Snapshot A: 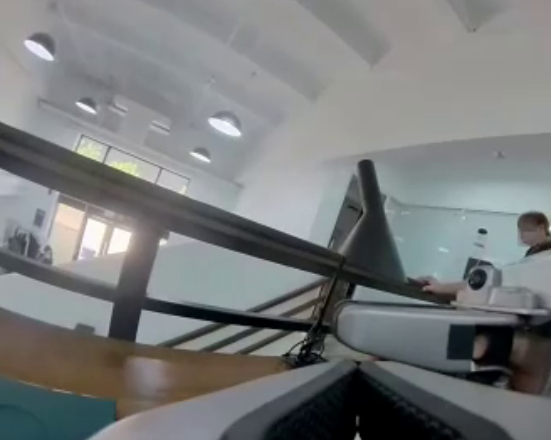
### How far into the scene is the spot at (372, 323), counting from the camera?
about 0.11 m

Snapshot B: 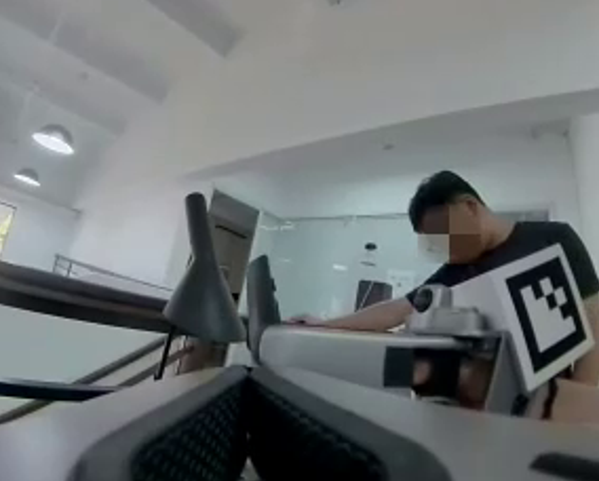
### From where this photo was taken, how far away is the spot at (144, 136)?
about 3.91 m

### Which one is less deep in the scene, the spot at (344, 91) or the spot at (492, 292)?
the spot at (492, 292)

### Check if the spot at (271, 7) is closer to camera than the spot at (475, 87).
no

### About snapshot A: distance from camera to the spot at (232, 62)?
about 3.93 m

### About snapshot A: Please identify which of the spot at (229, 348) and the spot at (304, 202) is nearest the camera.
the spot at (229, 348)

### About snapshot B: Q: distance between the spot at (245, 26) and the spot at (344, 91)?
about 1.74 m

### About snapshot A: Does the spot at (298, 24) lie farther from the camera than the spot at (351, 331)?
yes

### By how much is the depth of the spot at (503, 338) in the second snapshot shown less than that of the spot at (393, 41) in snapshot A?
2.46 m

